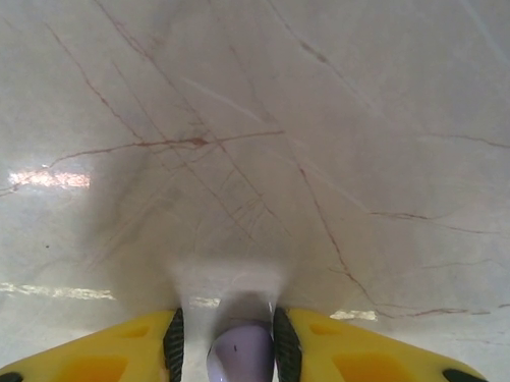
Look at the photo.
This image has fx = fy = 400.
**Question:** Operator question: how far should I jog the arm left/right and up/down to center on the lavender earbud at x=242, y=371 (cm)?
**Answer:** 0.3 right, then 0.2 down

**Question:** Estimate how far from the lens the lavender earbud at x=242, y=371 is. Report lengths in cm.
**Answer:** 8.5

